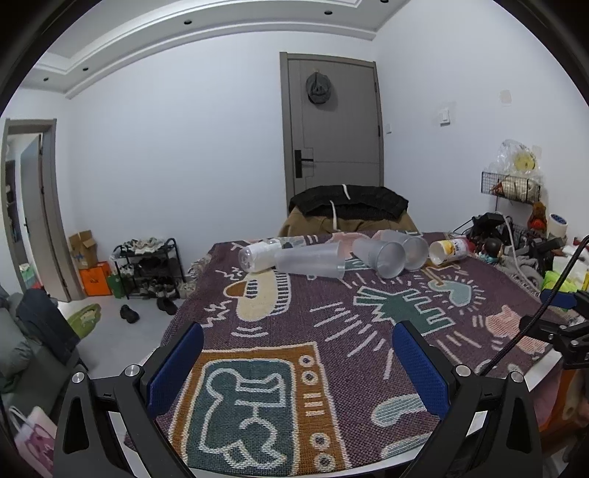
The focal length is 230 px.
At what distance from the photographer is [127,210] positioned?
167.2cm

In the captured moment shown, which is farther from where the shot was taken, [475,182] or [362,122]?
[362,122]

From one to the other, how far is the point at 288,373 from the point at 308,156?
178.2 centimetres

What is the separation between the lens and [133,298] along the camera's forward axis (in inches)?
69.84

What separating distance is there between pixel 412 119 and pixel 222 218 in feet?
5.64

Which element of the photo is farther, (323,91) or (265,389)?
(323,91)

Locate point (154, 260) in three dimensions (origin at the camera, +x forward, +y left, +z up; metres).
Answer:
(1.712, 1.247, -0.040)

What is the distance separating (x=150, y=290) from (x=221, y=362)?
6.217 feet

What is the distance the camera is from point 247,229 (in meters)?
1.93

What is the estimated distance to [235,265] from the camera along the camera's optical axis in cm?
59.0

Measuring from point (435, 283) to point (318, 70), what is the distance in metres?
1.95

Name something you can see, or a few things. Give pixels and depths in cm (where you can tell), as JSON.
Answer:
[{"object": "clear bottle", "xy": [258, 254]}, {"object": "yellow-labelled white can", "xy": [449, 251], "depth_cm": 50.5}, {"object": "shoe rack", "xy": [151, 265], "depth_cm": 170.4}]

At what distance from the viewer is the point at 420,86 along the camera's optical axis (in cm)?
105.1

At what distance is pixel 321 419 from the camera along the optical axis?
199mm

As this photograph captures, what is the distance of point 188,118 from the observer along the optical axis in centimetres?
149.1

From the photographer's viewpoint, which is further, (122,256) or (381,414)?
(122,256)

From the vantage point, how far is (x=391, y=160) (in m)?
1.70

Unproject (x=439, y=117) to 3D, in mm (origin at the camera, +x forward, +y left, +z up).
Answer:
(991, -876, 844)
